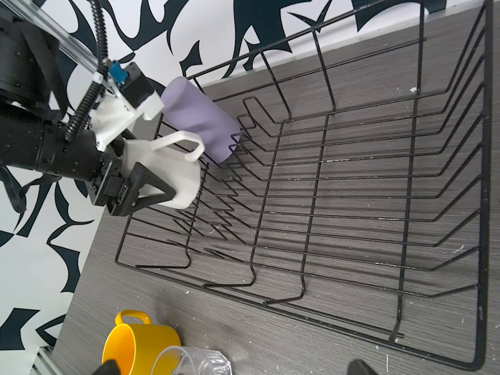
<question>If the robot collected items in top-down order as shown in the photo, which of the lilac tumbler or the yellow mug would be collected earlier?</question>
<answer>the lilac tumbler</answer>
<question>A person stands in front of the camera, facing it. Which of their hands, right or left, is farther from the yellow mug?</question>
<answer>left</answer>
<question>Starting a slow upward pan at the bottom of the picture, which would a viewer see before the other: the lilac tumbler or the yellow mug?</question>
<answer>the yellow mug</answer>
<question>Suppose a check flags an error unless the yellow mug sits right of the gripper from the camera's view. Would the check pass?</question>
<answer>no</answer>
